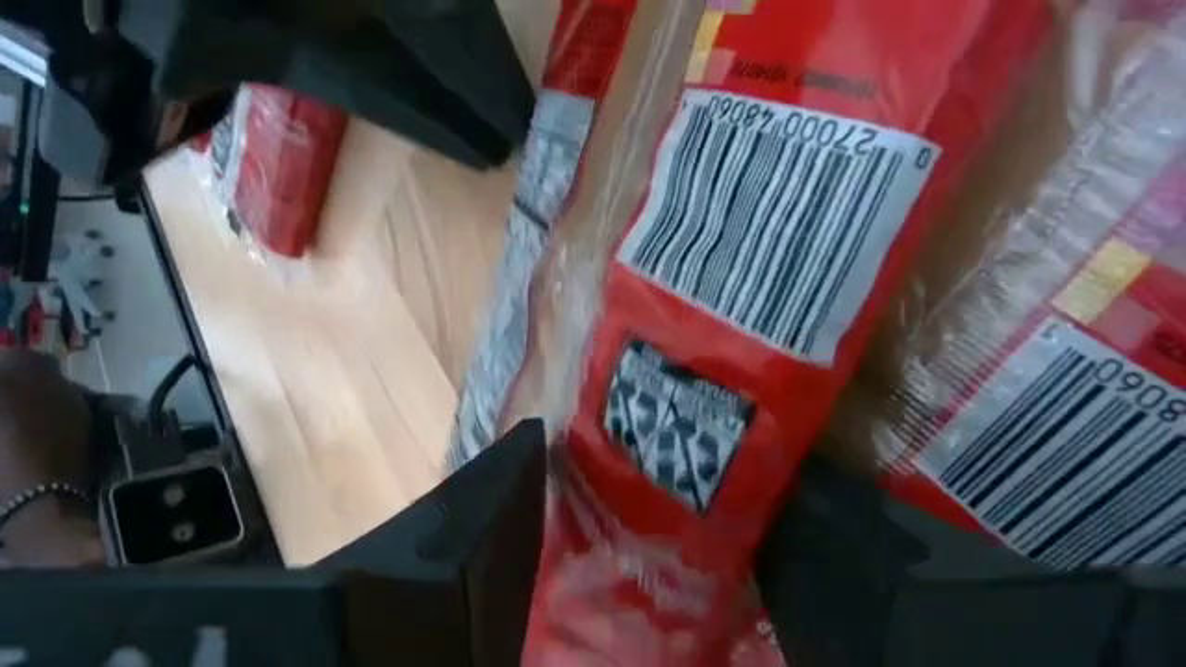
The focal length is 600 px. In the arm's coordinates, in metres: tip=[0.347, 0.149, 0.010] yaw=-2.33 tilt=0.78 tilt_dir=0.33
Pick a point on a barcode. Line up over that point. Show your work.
Barcode: pixel (742, 278)
Spot straight below the gripper: (645, 439)
Error right in the image ≈ 0.025 m
Error up in the image ≈ 0.028 m
Image right, in the arm's axes = (cos(yaw), sin(yaw)) = (cos(-2.33), sin(-2.33)) = (-0.688, -0.725)
Image up, in the arm's axes = (-sin(yaw), cos(yaw)) = (0.725, -0.688)
Move = error right × image right + error up × image up = 0.025 × (-0.688, -0.725) + 0.028 × (0.725, -0.688) = (0.003, -0.037) m
New position = tip + move = (0.347, 0.149) + (0.003, -0.037) = (0.350, 0.112) m
Distance to move = √(0.003² + (-0.037)²) = 0.037 m
Lined up before the move (within 0.02 m)? 0.037 ≥ 0.02, so no
